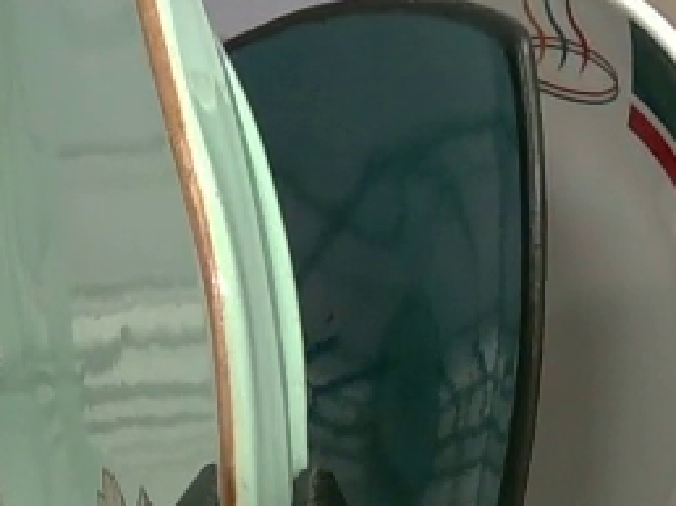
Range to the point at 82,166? About 20.6 centimeters
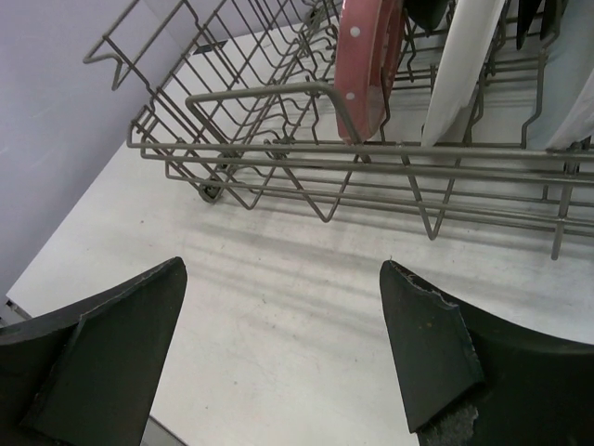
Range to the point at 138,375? About 10.6 centimeters
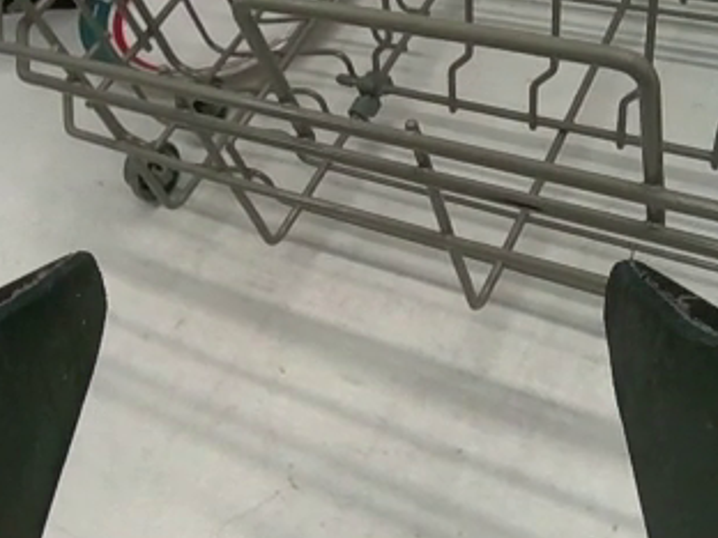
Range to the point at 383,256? About 46.0 centimeters
